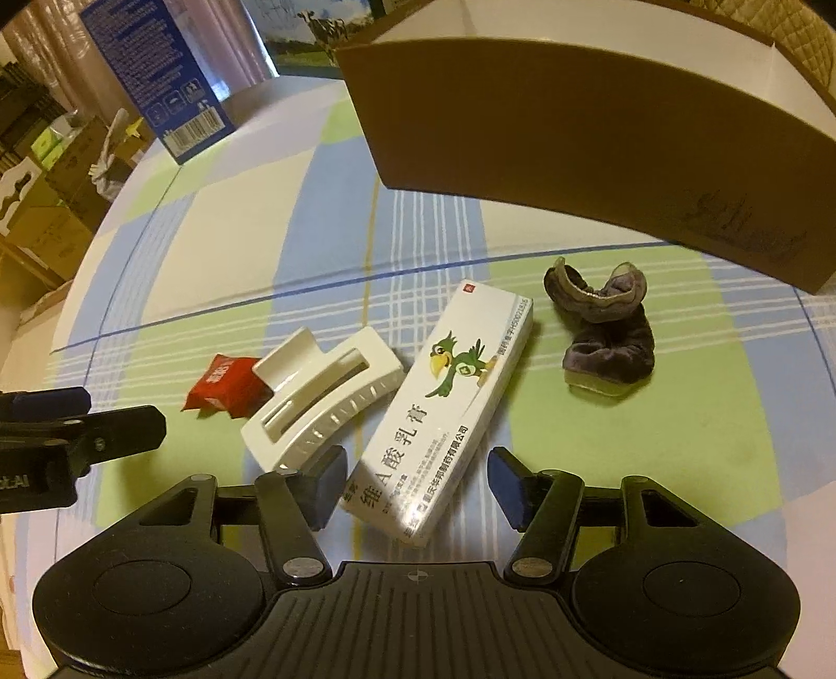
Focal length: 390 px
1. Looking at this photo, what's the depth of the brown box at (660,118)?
around 14.8 cm
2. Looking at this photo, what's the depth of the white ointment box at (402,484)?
around 16.4 cm
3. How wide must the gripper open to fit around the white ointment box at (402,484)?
around 4.4 cm
